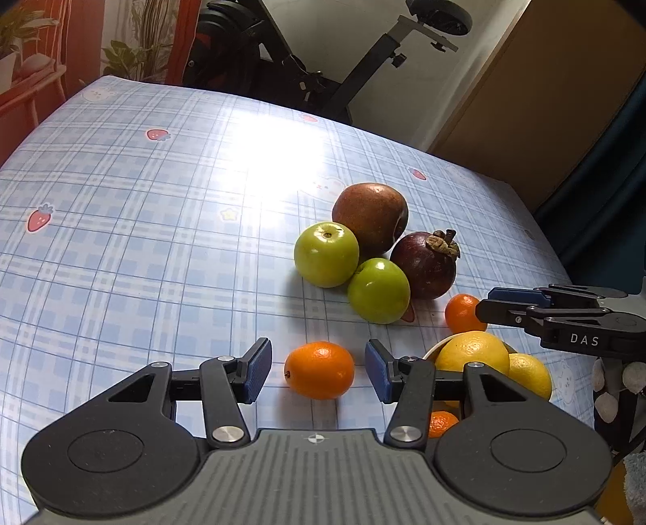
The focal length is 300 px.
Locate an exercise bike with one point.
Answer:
[321,81]

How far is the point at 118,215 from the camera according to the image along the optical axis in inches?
7.33

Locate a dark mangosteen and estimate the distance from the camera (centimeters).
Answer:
(424, 265), 21.4 centimeters

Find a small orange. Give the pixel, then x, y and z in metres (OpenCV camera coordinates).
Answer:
(442,422), at (0.071, 0.086, 0.150)

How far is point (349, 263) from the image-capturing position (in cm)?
20.0

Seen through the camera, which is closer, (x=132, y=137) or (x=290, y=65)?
(x=132, y=137)

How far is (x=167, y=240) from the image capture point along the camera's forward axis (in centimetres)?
19.4

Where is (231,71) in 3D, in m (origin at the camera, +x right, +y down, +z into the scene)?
(-0.307, -0.698, 0.822)

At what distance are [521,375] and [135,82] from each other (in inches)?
22.71

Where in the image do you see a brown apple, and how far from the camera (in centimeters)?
[370,217], 21.7 centimeters

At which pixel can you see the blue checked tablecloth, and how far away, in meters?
(141, 226), 0.190 meters

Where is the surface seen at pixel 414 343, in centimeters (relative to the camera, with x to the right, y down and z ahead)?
(7.3, 5.4, 22.1)

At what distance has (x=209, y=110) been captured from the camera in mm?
315

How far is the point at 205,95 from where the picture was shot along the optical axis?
1.107ft

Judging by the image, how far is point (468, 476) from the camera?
0.044 meters

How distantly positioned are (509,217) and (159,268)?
0.527 metres

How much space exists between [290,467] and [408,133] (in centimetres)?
123.5

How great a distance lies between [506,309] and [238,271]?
0.625ft

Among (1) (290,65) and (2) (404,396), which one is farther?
(1) (290,65)

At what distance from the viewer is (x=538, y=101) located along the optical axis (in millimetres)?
415

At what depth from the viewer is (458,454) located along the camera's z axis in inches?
1.96
